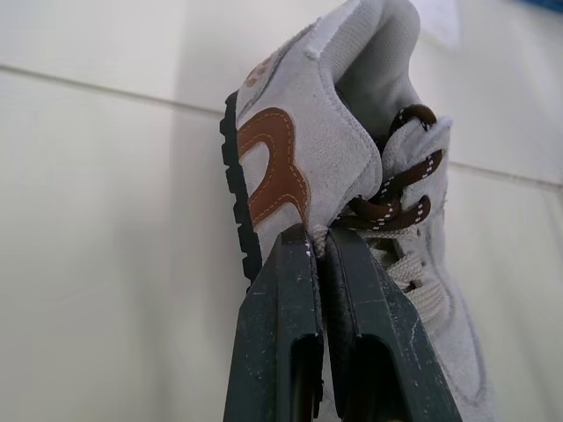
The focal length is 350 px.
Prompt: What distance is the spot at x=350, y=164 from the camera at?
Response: 9.4 centimeters.

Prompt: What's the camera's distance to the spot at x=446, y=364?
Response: 10.6 centimeters.

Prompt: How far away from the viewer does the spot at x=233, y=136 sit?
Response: 13.5 centimeters.

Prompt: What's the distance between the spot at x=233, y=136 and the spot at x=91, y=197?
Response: 5.4 centimeters.

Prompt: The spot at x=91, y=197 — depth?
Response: 11.2 centimeters.

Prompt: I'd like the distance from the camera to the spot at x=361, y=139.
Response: 9.5 centimeters.

